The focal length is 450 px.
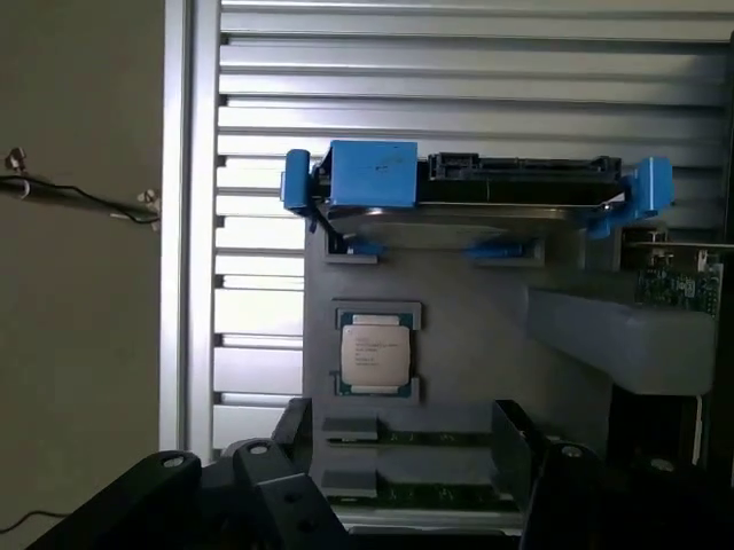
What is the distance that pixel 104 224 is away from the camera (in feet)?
3.673

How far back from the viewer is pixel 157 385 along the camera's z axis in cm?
113.2

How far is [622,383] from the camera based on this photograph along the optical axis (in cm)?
15.8

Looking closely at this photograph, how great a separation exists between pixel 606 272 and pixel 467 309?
0.083m

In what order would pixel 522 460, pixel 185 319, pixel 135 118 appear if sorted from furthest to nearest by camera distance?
1. pixel 135 118
2. pixel 185 319
3. pixel 522 460

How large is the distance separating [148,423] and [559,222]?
48.18 inches

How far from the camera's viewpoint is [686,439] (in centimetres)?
21.3

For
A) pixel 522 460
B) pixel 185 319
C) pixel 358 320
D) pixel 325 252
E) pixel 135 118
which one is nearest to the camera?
pixel 522 460

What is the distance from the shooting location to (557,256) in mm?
283

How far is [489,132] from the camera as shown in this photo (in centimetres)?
29.1

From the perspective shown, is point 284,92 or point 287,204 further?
point 284,92

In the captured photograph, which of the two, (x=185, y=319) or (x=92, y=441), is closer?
(x=185, y=319)

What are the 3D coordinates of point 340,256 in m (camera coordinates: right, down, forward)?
(-0.014, -0.013, 0.249)

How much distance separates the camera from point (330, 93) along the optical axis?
291mm

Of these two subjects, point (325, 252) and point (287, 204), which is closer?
point (287, 204)

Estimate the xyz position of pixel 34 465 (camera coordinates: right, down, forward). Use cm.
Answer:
(-86.2, 48.3, 116.1)

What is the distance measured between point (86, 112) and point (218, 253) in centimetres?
109.5

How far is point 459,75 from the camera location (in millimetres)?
289

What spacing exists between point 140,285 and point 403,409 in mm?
1022

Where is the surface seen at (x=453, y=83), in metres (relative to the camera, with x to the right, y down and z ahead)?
(0.056, -0.127, 0.289)

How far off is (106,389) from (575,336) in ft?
4.034

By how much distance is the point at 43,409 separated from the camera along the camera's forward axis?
1.153 m

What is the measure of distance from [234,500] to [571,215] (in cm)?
12.6
